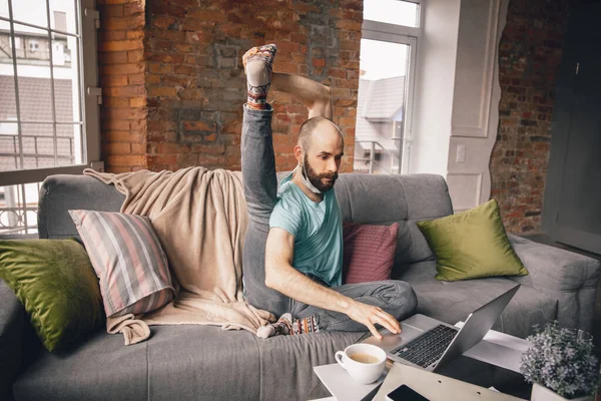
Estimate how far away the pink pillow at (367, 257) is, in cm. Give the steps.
Edges: (370, 224), (370, 281)
True size ≈ 25.4 cm
Apparent size = 281 - 224 = 57 px
Focal length ≈ 430 px
Distance = focal length × true size / apparent size = 430 × 25.4 / 57 = 191.6 cm
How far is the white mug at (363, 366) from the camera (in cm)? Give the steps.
Edges: (334, 357), (386, 357)
True size ≈ 12.0 cm
Apparent size = 386 - 334 = 52 px
Distance = focal length × true size / apparent size = 430 × 12.0 / 52 = 99.2 cm
